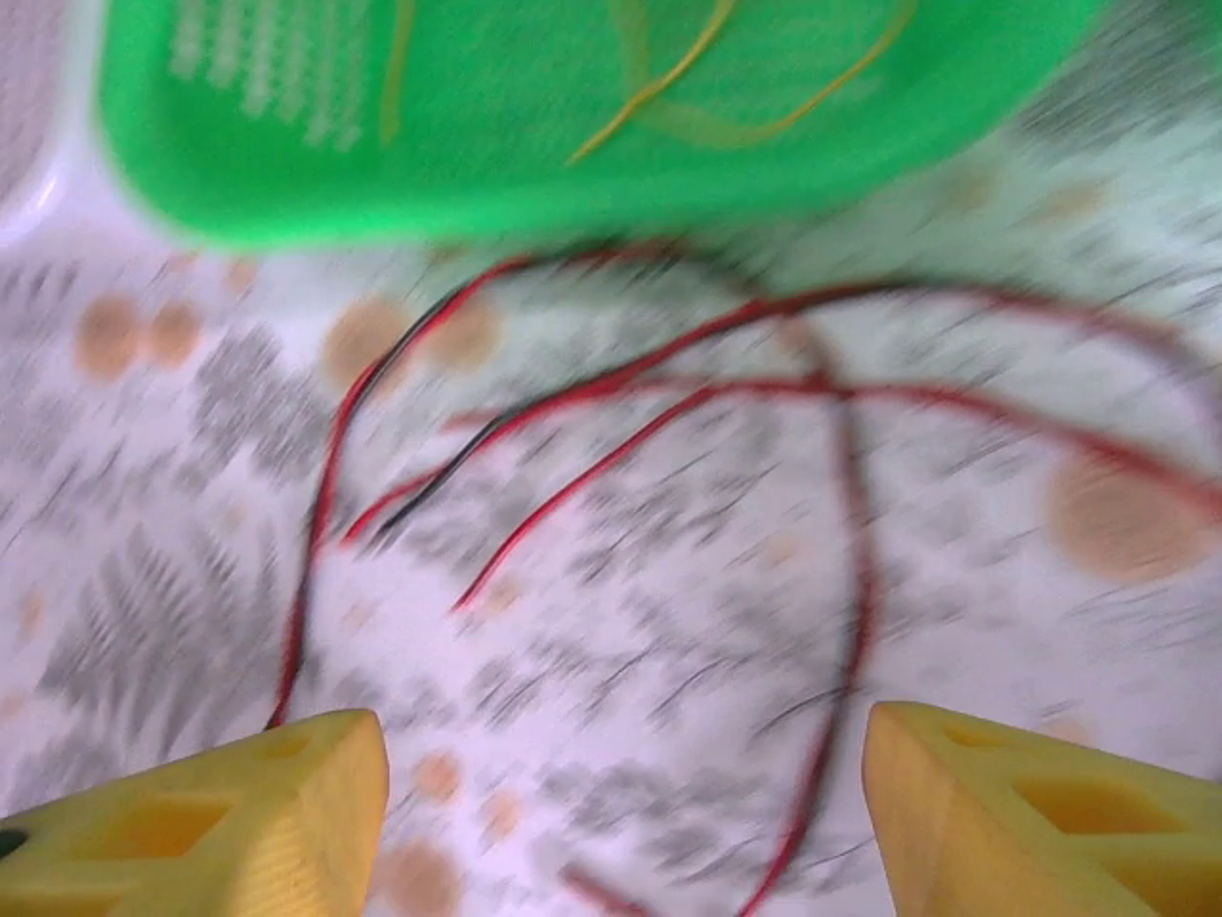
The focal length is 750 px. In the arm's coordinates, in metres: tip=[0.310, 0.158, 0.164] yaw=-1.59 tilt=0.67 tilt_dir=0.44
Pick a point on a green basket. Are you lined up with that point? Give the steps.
Green basket: pixel (239, 104)
Going straight down, the gripper lands at: (777, 639)
Offset right in the picture ~ -0.154 m
Offset up in the picture ~ 0.173 m
Picture right, in the arm's axes = (cos(yaw), sin(yaw)) = (cos(-1.59), sin(-1.59)) = (-0.019, -1.000)
Picture up, in the arm's axes = (-sin(yaw), cos(yaw)) = (1.000, -0.019)
Move = offset right * picture right + offset up * picture up = -0.154 * (-0.019, -1.000) + 0.173 * (1.000, -0.019) = (0.176, 0.151) m
Goal = tip + move = (0.310, 0.158) + (0.176, 0.151) = (0.486, 0.309) m
Length of the move = sqrt(0.176**2 + 0.151**2) = 0.232 m
Lined up (within 0.02 m)? 0.232 >= 0.02, so no
